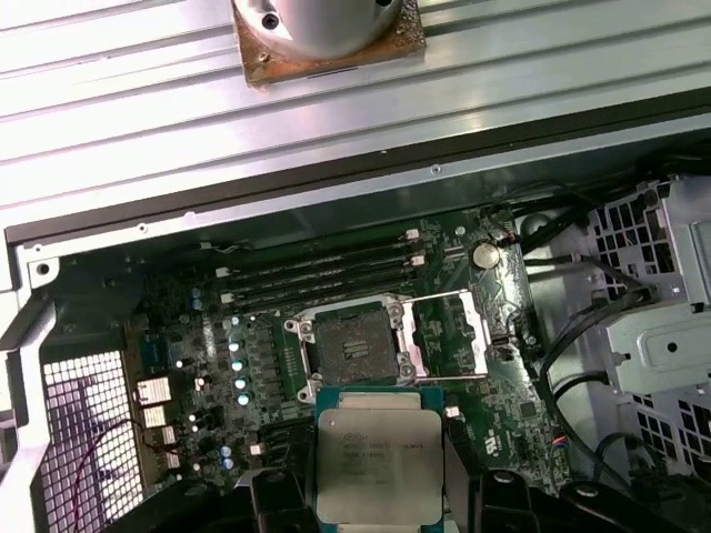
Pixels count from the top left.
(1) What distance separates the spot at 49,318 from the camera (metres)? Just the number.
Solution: 0.216
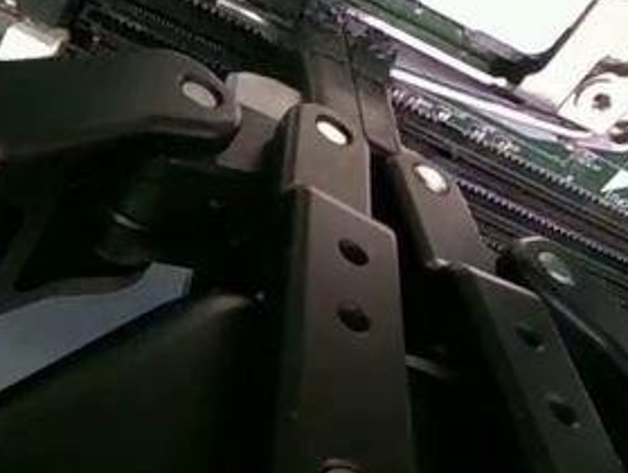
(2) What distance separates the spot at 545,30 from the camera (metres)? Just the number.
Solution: 0.151
